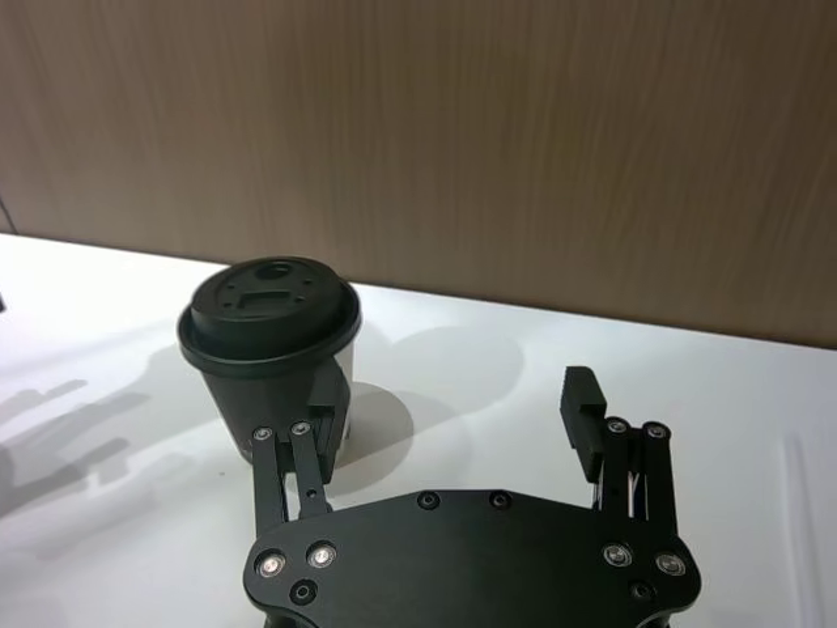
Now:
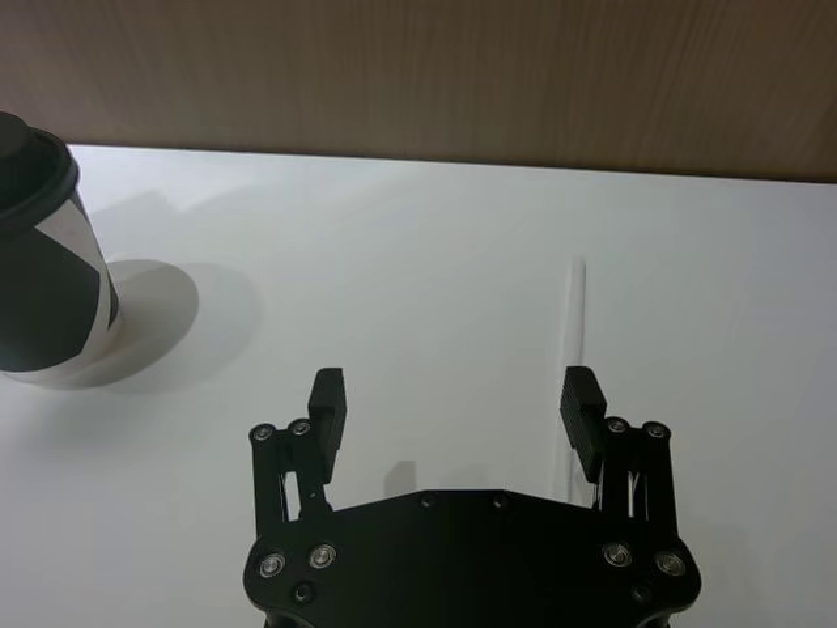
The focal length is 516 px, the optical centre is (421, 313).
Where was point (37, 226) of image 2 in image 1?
[334, 354]
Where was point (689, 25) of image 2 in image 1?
out of view
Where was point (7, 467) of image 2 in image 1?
hidden
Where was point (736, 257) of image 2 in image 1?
out of view
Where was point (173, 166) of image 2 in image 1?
[383, 302]
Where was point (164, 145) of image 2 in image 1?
[376, 284]
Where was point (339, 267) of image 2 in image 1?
[537, 408]
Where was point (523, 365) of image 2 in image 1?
[738, 534]
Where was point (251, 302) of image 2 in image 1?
[459, 433]
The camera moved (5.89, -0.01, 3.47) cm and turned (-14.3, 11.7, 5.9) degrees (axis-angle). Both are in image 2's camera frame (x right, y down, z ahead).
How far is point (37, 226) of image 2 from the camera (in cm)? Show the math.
Match in image 1: (334, 354)
Lens distortion: small
Corrected for the turn = (334, 354) rotated by (14.3, -11.7, -5.9) degrees = (217, 238)
Shift in x = 217 − 37 = 180 px
Pixels from centre = 217 − 421 = -204 px
Depth = (focal length × move right − pixels from centre × move ahead) / shift = (516 × 5.89 − (-204) × 3.47) / 180 = (3039.24 − (-707.88)) / 180 = 3747.12 / 180 = 20.8 cm
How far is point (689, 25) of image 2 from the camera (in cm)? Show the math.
Match in image 1: out of view, so can't triangulate
Estimated depth ≈ 31.8 cm
